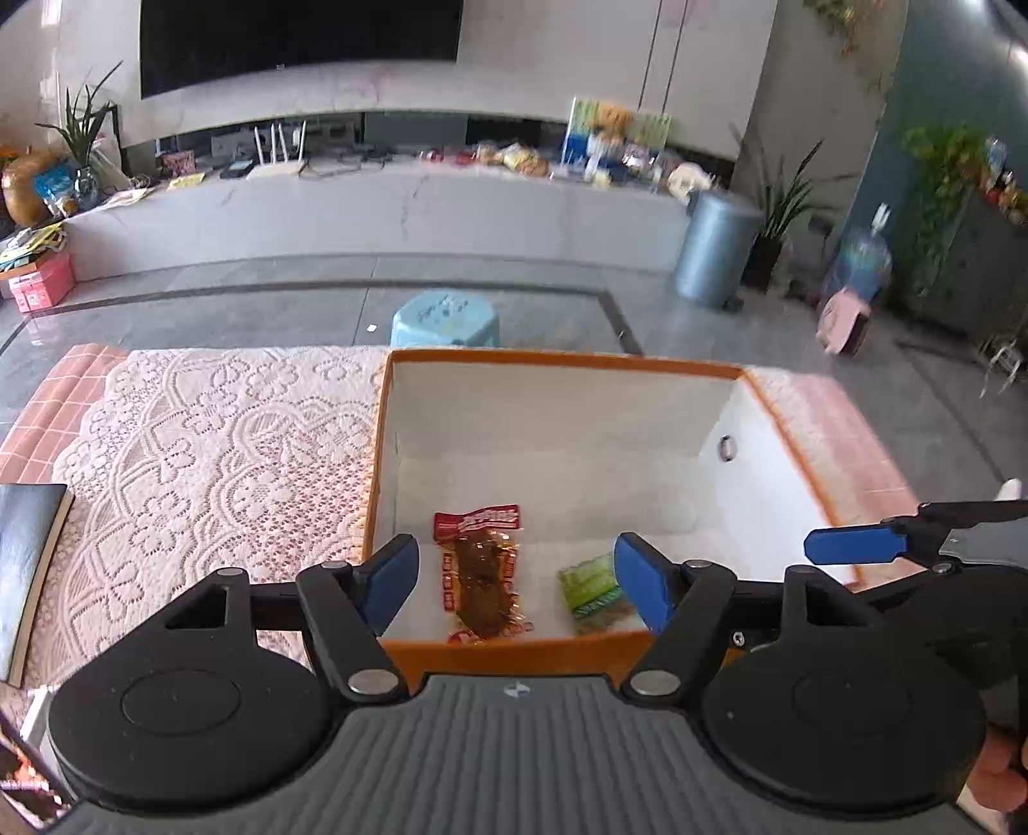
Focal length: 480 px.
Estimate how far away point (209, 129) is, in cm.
126.0
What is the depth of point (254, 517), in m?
0.34
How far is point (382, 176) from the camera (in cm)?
134.8
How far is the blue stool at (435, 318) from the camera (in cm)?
108.2
